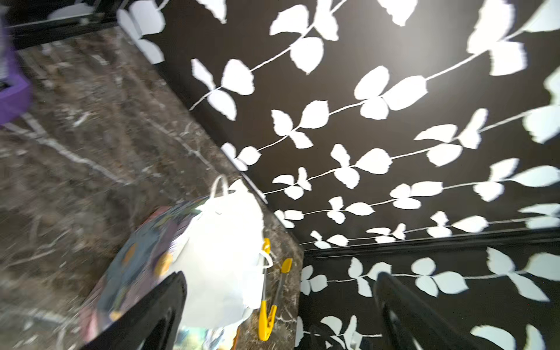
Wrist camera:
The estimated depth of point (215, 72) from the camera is 569 millimeters.
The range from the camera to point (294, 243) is 968 millimeters.
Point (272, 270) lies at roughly 780 millimeters from the camera.
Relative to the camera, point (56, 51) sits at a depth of 390 millimeters.
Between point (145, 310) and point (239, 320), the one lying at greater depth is point (239, 320).
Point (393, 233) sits 817 millimeters from the camera.
